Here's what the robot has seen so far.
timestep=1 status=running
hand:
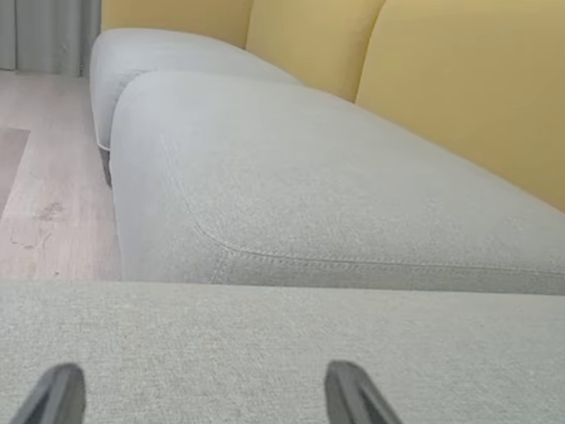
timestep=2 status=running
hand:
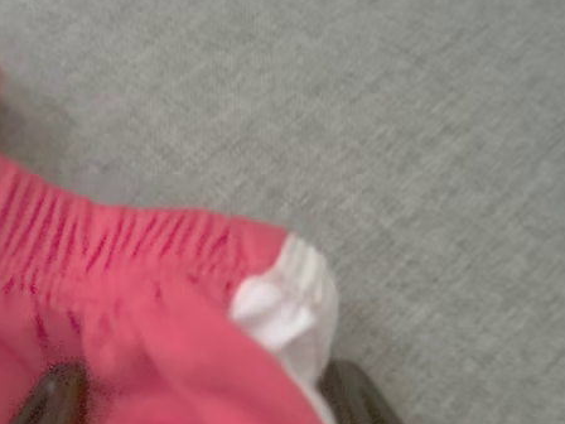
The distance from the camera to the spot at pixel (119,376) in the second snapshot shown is 9.0 centimeters.
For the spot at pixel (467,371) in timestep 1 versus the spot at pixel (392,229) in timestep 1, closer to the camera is the spot at pixel (467,371) in timestep 1.
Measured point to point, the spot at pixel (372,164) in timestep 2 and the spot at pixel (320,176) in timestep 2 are 1.0 centimeters apart.
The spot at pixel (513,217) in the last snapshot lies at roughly 12.2 centimeters from the camera.
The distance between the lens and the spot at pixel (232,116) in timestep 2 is 13.3 centimeters.
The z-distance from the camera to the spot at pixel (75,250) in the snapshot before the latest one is 130.4 centimeters.
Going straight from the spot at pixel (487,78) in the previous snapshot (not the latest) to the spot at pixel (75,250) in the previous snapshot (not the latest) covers 86.4 centimeters.
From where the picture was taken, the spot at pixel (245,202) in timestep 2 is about 12.0 centimeters away.
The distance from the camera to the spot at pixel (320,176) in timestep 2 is 12.5 centimeters.
